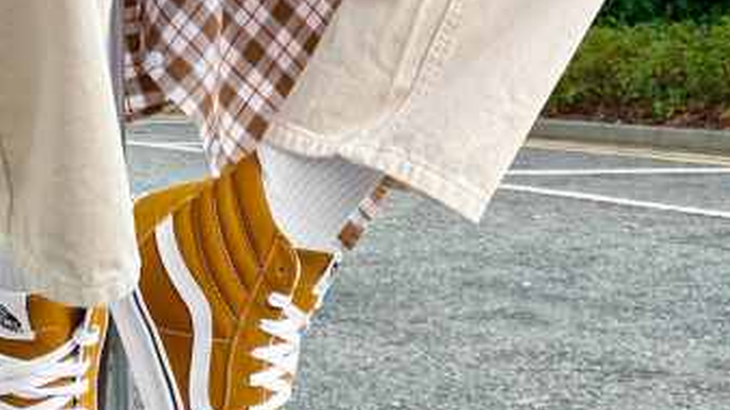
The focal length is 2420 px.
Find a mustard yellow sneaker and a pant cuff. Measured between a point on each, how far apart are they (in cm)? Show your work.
Mustard yellow sneaker: pixel (225, 380), depth: about 157.3 cm
Pant cuff: pixel (387, 165), depth: about 150.8 cm
Offset in the image plane: about 17.7 cm
Depth offset = 157.3 - 150.8 = 6.5 cm
Straight-line distance = sqrt(offset in the image plane^2 + depth offset^2) = sqrt(17.7^2 + 6.5^2) = 18.9 cm
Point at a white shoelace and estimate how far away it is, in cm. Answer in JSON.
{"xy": [281, 365], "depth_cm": 158.3}
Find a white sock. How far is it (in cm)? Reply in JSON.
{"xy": [314, 193], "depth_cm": 155.2}
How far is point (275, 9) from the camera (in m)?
1.76
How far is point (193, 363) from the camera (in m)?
1.58
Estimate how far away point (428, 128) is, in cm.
152.1
